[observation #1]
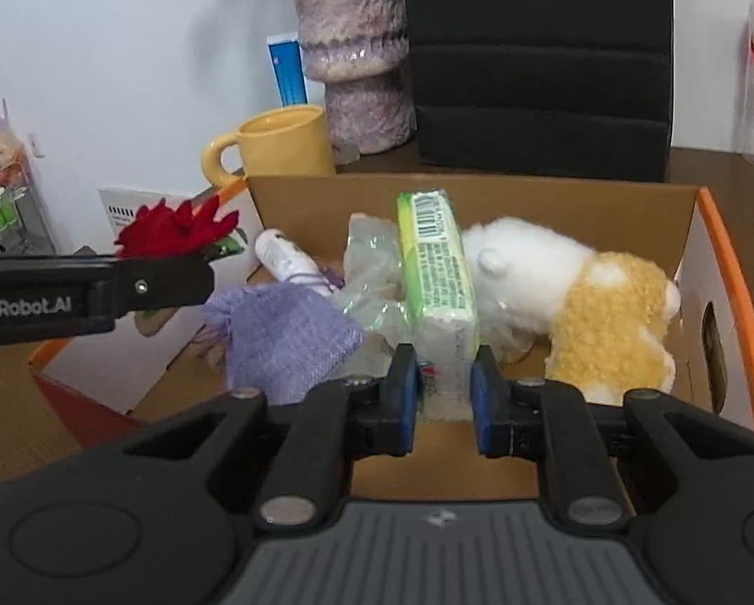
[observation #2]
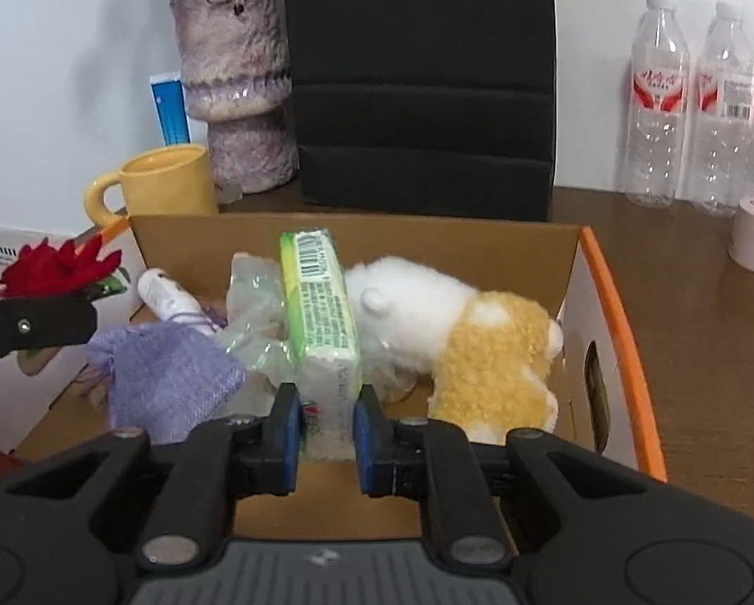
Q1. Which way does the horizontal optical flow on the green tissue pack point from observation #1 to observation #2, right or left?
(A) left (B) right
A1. (A)

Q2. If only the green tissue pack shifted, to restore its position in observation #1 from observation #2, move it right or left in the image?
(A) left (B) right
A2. (B)

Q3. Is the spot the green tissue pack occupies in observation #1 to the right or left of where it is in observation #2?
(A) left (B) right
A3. (B)

